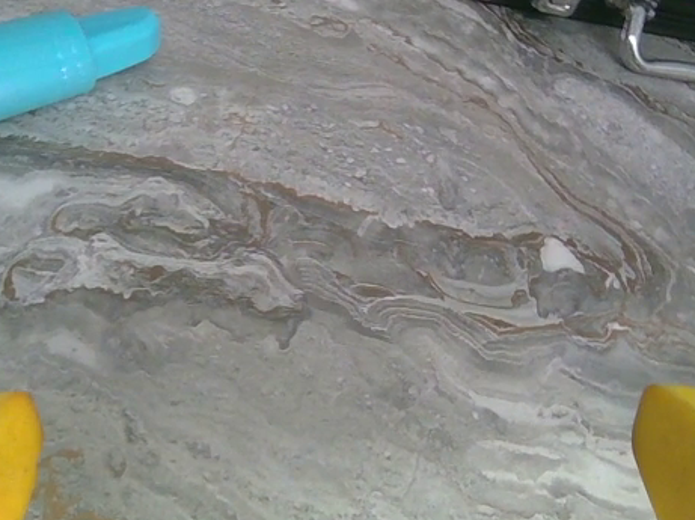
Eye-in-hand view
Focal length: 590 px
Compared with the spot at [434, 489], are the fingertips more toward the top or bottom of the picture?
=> top
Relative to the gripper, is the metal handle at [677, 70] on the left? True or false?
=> false
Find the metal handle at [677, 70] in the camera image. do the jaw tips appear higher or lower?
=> lower
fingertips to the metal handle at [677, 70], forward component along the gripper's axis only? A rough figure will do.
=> about 30 centimeters
